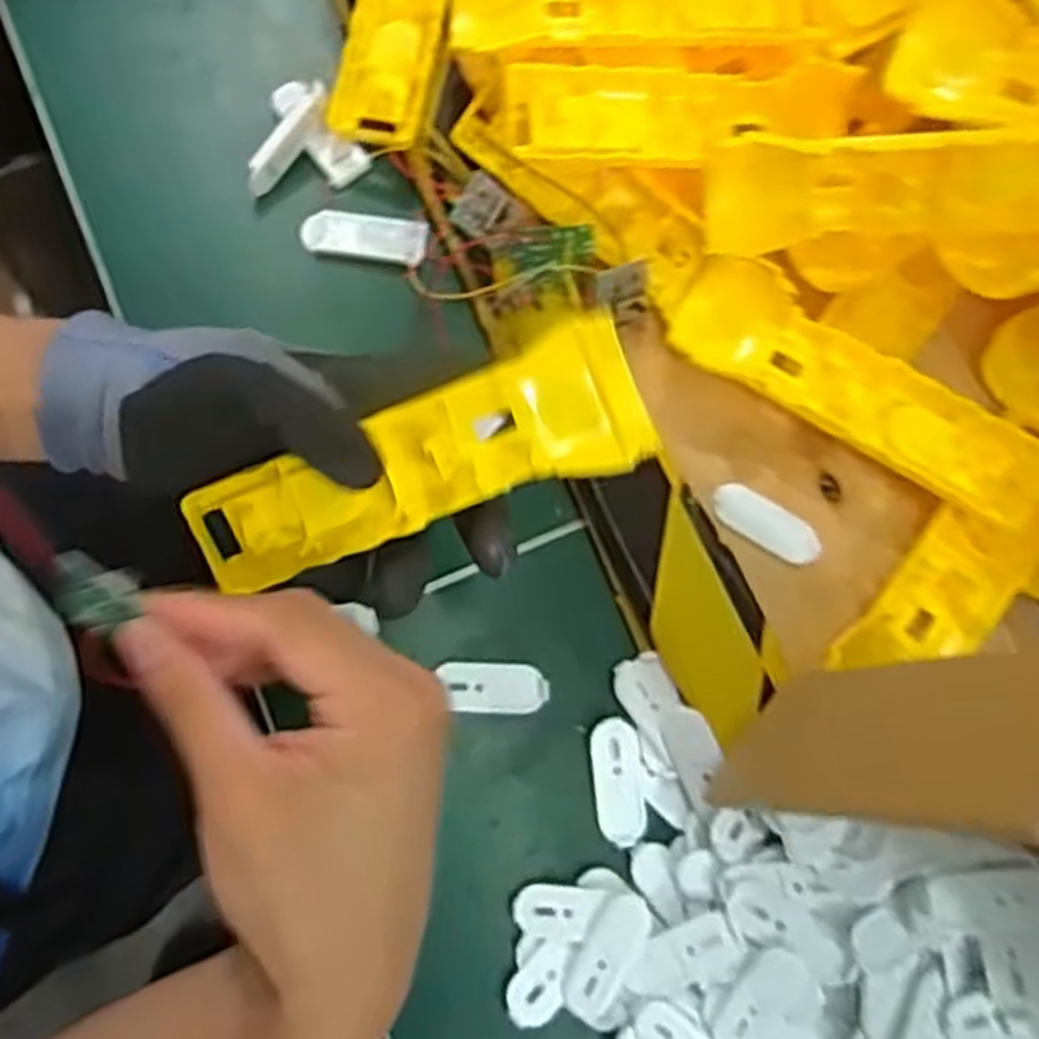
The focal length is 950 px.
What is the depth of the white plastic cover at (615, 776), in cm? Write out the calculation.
Endpoints: (614, 716), (626, 850)
True span ≈ 5.6 cm
Apparent span = √((626 - 614)² + (850 - 716)²) = 135 px
Distance from the camera = focal length · true span / apparent span = 950 · 5.6 / 135 = 39.4 cm
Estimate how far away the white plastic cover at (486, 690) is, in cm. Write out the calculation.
Endpoints: (438, 683), (550, 686)
True span ≈ 4.8 cm
Apparent span = √((550 - 438)² + (686 - 683)²) = 112 px
Distance from the camera = focal length · true span / apparent span = 950 · 4.8 / 112 = 40.7 cm
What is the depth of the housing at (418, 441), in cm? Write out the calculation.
Endpoints: (213, 576), (633, 378)
True span ≈ 16.2 cm
Apparent span = √((633 - 213)² + (576 - 378)²) = 464 px
Distance from the camera = focal length · true span / apparent span = 950 · 16.2 / 464 = 33.2 cm
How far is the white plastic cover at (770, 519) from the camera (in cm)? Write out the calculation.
Endpoints: (710, 494), (820, 557)
True span ≈ 5.5 cm
Apparent span = √((820 - 710)² + (557 - 494)²) = 127 px
Distance from the camera = focal length · true span / apparent span = 950 · 5.5 / 127 = 41.1 cm
